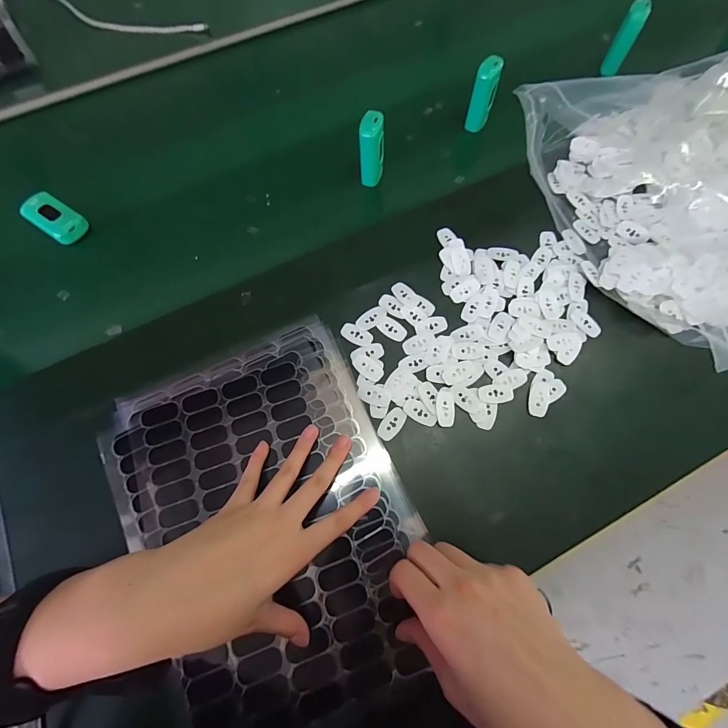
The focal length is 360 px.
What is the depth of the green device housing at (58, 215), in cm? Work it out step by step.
Opposite edges: (27, 199), (82, 238)
Actual span: about 7.4 cm
Apparent span = sqrt((82 - 27)^2 + (238 - 199)^2) = 67 px
Distance = focal length * actual span / apparent span = 360 * 7.4 / 67 = 39.8 cm
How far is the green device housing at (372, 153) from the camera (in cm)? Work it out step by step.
Opposite edges: (371, 110), (371, 187)
Actual span: about 8.4 cm
Apparent span = 187 - 110 = 77 px
Distance = focal length * actual span / apparent span = 360 * 8.4 / 77 = 39.3 cm
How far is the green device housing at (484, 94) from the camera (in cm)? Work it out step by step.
Opposite edges: (494, 54), (473, 132)
Actual span: about 9.4 cm
Apparent span = sqrt((494 - 473)^2 + (132 - 54)^2) = 81 px
Distance = focal length * actual span / apparent span = 360 * 9.4 / 81 = 41.8 cm
